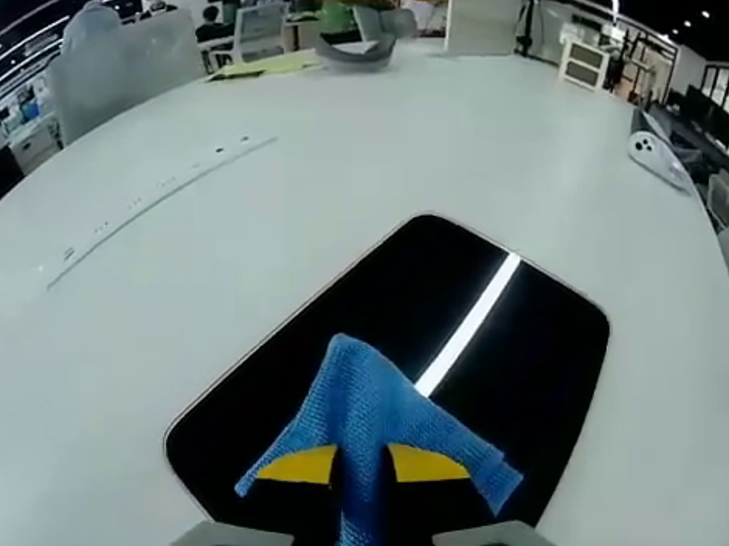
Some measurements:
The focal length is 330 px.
what depth is the spot at pixel (554,214) at
Measure in cm. Digits only. 26.0
What's the camera depth reading for the spot at pixel (239,241) in cm? Digits only. 22.6
The spot at pixel (276,79) or the spot at pixel (149,267), which one's closer? spot at pixel (149,267)
i need the depth for the spot at pixel (255,160)
Measure in cm. Digits only. 31.4
What is the depth value of the spot at pixel (273,30) in cm? Digits only. 206.6
What's the depth to the spot at pixel (132,191) in cm? Digits only. 29.3
